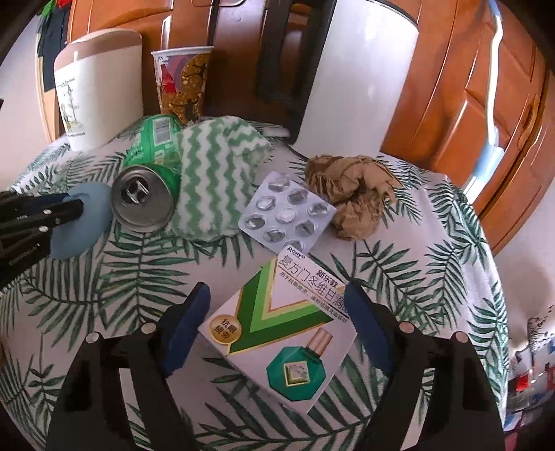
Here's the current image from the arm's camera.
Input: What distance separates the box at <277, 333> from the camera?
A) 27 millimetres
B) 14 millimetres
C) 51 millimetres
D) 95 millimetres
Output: D
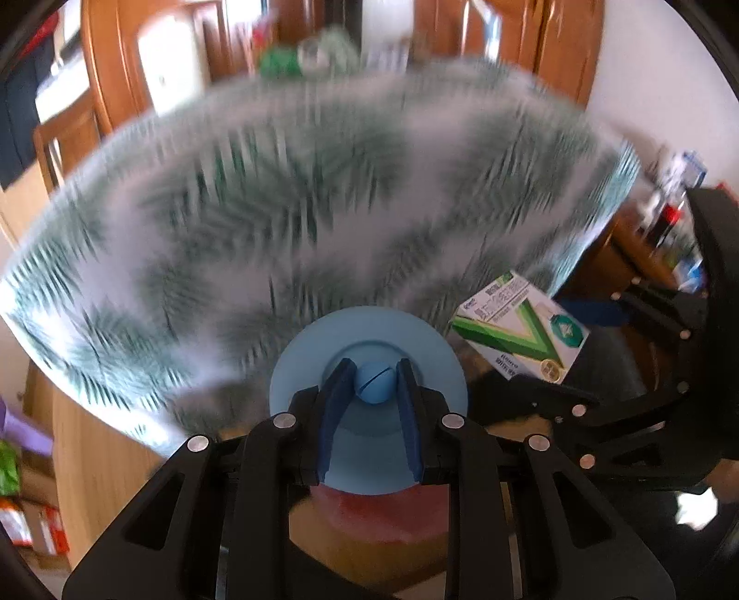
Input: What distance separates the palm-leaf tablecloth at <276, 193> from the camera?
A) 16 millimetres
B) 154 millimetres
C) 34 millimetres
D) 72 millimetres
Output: B
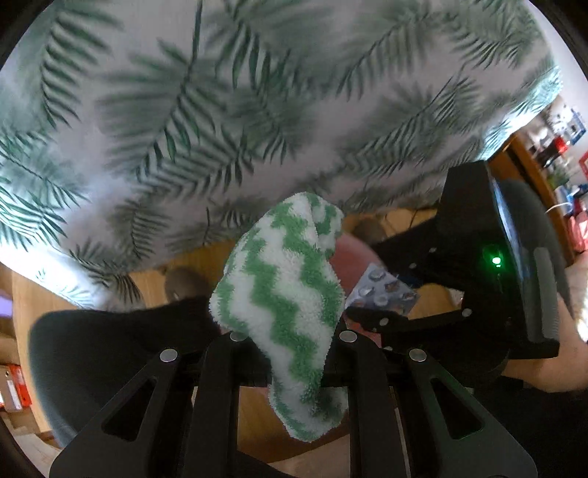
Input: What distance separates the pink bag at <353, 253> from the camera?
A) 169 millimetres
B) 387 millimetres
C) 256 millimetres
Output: B
